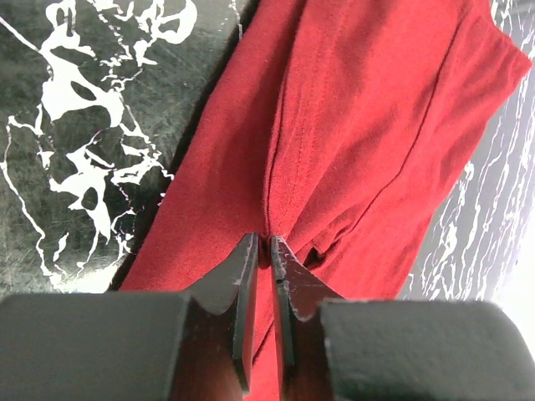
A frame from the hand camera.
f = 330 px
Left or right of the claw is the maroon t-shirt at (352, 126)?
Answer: right
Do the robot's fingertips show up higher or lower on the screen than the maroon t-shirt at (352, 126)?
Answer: lower
